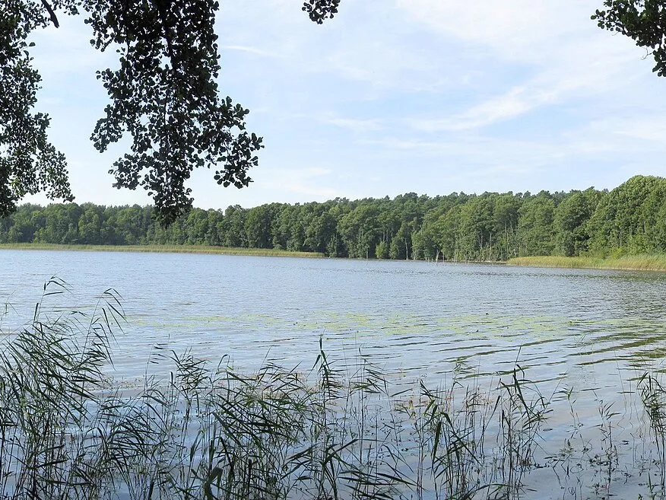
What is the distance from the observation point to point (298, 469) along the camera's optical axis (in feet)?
20.3

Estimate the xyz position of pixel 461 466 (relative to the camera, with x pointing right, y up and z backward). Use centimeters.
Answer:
(94, -156, -600)

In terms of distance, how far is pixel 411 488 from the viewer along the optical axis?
227 inches

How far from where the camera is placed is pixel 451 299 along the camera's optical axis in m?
27.7

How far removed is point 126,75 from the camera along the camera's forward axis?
538 centimetres

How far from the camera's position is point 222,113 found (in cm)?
540

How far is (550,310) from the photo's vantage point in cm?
2322

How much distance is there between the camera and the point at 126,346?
45.0 ft

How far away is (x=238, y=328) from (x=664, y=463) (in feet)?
37.9

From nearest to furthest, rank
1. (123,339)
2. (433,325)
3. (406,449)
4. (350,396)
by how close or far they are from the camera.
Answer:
(406,449) → (350,396) → (123,339) → (433,325)

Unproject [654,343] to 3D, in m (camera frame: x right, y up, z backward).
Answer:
(5.89, -1.71, -14.95)

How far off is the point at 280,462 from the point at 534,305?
20.0 metres

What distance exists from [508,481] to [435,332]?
10.9 meters

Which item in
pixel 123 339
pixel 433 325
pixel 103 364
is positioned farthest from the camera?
pixel 433 325

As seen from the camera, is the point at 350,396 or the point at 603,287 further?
the point at 603,287

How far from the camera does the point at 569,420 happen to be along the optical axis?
8286 mm

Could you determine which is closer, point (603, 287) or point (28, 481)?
point (28, 481)

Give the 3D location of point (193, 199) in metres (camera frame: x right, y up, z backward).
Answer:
(-0.94, 0.34, -5.72)

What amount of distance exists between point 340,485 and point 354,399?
3227mm

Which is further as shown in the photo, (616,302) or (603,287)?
(603,287)

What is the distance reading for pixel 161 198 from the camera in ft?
18.3

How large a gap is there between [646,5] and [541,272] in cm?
5366

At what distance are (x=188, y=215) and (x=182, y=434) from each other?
1.93 m
